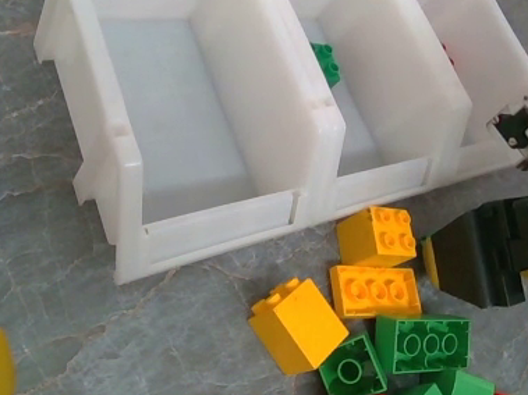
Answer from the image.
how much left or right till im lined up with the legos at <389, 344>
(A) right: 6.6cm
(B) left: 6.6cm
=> (A) right: 6.6cm
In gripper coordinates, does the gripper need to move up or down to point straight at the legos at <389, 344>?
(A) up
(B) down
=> (B) down
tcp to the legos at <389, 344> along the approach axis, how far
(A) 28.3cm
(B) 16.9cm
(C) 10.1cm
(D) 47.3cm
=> (B) 16.9cm
